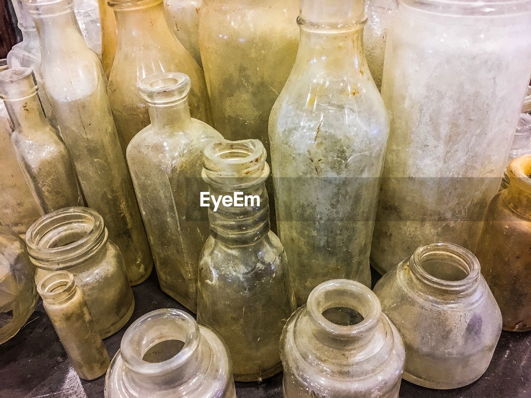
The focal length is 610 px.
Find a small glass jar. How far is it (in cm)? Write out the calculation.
Pixel: (442, 315)
Edges: (424, 246), (460, 386)
Span in pixels = √((460 − 424)² + (386 − 246)²) = 145 px
Physical span ≈ 7.4 cm
Distance from the camera = focal length × physical span / span in pixels = 610 × 7.4 / 145 = 31.1 cm
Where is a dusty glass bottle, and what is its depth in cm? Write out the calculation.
Pixel: (242, 260)
Edges: (231, 141), (255, 379)
Span in pixels = √((255 − 231)² + (379 − 141)²) = 239 px
Physical span ≈ 12.0 cm
Distance from the camera = focal length × physical span / span in pixels = 610 × 12.0 / 239 = 30.6 cm
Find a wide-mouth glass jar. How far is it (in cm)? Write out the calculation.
Pixel: (84, 262)
Edges: (47, 214), (127, 320)
Span in pixels = √((127 − 47)² + (320 − 214)²) = 133 px
Physical span ≈ 7.8 cm
Distance from the camera = focal length × physical span / span in pixels = 610 × 7.8 / 133 = 35.8 cm
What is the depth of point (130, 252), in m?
0.407
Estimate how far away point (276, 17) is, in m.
0.332
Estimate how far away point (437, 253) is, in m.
0.322
